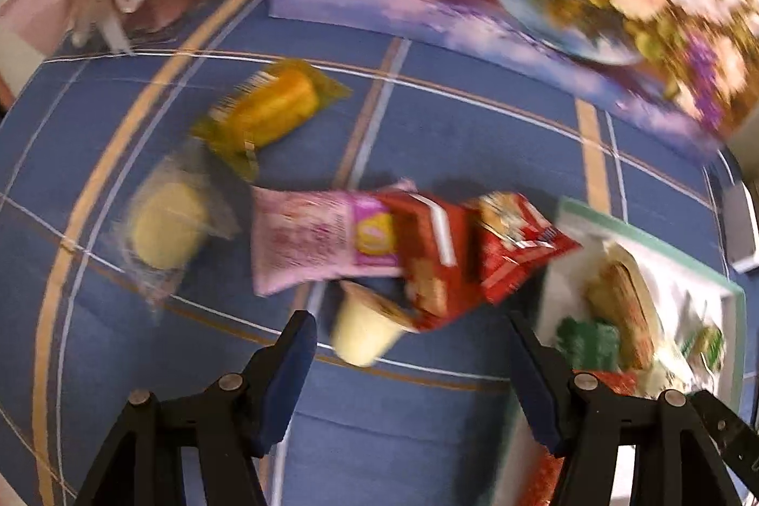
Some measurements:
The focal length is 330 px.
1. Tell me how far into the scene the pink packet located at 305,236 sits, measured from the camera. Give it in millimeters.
175mm
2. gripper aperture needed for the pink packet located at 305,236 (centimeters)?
5.0cm
